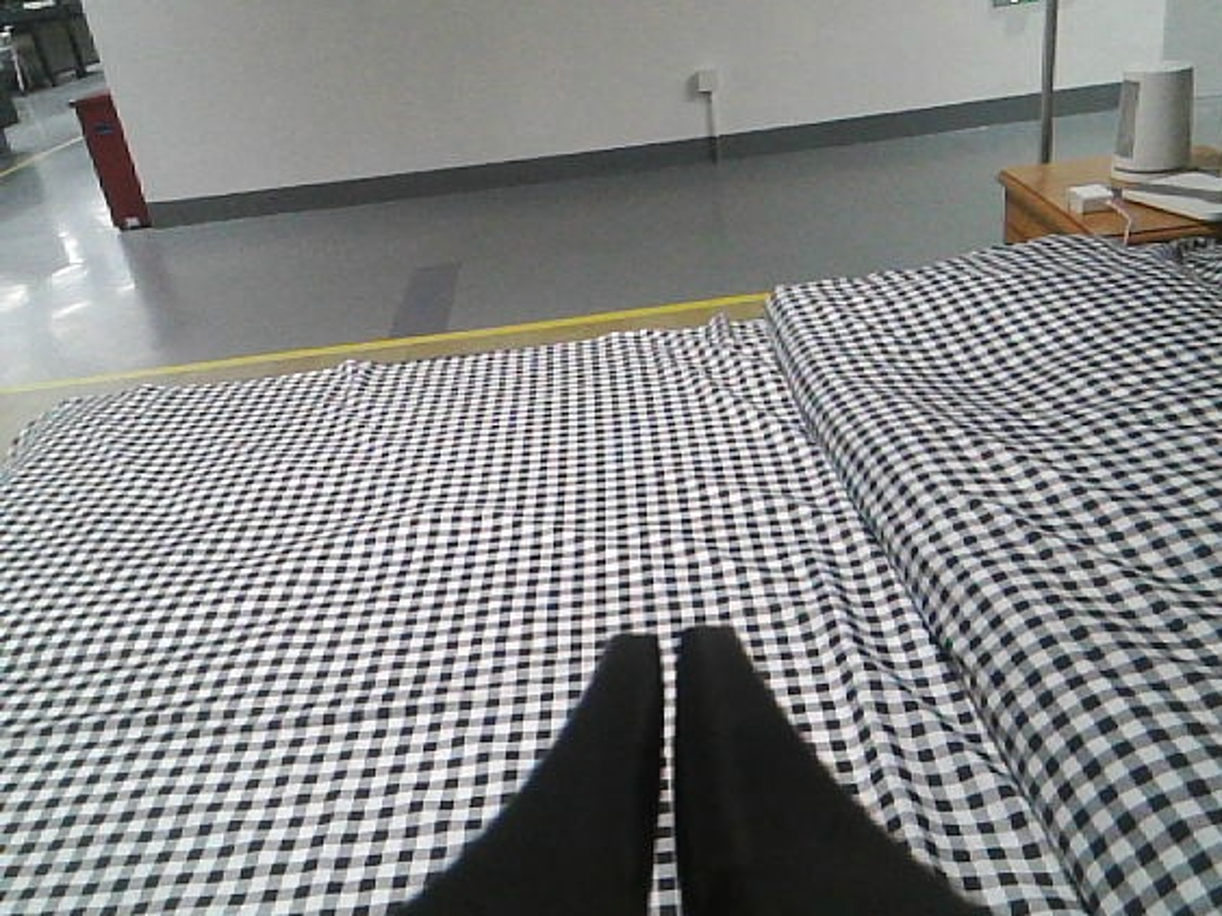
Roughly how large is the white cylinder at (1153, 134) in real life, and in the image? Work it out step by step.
Real size ≈ 18.2 cm
Endpoints: (1151, 174), (1157, 63)
Size in the image = √((1157 − 1151)² + (174 − 63)²) = 111 px
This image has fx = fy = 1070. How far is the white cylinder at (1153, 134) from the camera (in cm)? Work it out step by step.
Depth = focal length × real size ÷ size in the image = 1070 × 18.2 ÷ 111 = 175.4 cm
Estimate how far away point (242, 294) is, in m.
3.75
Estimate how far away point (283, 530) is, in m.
1.09
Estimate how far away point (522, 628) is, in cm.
89.5
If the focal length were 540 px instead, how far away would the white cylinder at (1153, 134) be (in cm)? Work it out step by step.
Depth = focal length × real size ÷ size in the image = 540 × 18.2 ÷ 111 = 88.5 cm
